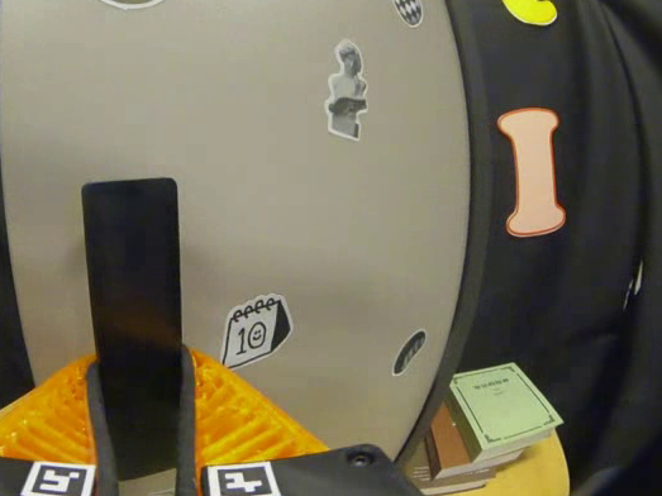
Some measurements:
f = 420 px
So how far away from us is the surface at (51, 241) in this picture? 12.4cm
What's the straight distance from the surface at (104, 457) over to the surface at (98, 157)? 12.3cm
Determine whether the surface at (98, 157) or the surface at (104, 457) is closer to the camera. the surface at (104, 457)
Camera distance of the surface at (223, 138)? 17.6cm
Of the two, the surface at (280, 173) and the surface at (124, 123), which is closest to the camera? the surface at (124, 123)
Find the distance between the surface at (303, 199) and the camera. 22.0cm
How far does the surface at (124, 123) sit from the surface at (51, 241)? 6.2cm
